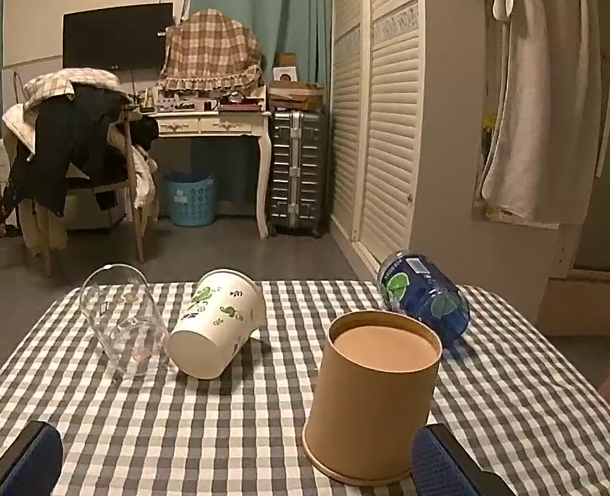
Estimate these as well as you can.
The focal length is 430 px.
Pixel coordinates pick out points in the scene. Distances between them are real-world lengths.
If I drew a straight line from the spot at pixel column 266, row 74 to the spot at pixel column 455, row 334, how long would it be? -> Estimated: 2.41 m.
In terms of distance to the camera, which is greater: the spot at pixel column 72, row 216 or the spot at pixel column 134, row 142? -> It would be the spot at pixel column 72, row 216.
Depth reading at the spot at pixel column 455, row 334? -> Somewhere near 0.40 m.
